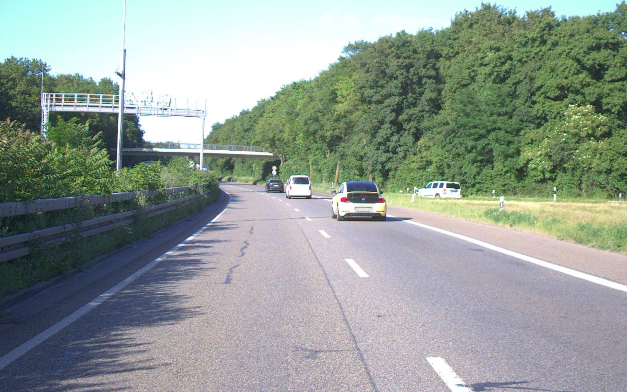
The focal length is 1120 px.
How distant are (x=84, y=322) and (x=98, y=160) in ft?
39.1

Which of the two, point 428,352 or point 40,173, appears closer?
point 428,352

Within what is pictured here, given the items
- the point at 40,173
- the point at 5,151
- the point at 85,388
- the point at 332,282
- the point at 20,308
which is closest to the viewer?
the point at 85,388

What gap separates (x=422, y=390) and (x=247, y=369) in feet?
4.95

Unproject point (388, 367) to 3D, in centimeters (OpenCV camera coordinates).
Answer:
(64, 143, 920)

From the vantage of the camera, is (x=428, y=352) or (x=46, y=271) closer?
(x=428, y=352)

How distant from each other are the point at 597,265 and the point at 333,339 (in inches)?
435

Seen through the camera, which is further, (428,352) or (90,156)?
(90,156)

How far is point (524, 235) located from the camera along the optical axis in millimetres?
30770

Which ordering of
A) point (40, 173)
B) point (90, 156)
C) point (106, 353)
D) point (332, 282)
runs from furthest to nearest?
point (90, 156), point (40, 173), point (332, 282), point (106, 353)

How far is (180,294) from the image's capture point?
1483 centimetres

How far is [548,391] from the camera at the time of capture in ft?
27.3

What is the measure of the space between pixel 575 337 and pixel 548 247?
15.5 m

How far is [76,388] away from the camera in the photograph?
818 cm

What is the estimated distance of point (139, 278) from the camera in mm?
17017

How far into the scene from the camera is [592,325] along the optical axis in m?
12.0

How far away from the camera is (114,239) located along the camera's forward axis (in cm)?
2126

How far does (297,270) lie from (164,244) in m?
7.46

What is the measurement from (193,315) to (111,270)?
6.18 metres

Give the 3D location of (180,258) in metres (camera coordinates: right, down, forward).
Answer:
(-2.48, 1.26, 21.14)

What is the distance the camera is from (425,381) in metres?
8.59

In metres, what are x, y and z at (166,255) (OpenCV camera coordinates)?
(-2.87, 1.24, 22.18)

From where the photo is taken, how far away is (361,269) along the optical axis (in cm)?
1924
